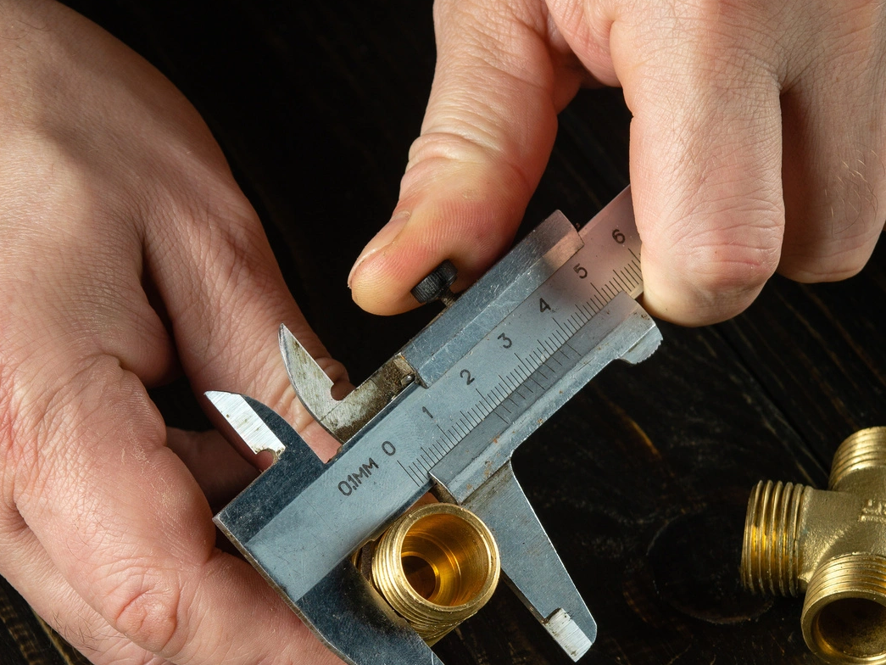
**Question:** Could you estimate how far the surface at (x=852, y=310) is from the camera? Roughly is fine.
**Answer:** 50cm

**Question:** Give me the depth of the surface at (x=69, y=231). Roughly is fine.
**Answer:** 42cm

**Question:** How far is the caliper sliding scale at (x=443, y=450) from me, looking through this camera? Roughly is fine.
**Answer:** 40cm

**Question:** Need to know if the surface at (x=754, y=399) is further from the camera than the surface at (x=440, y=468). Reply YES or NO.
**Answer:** YES

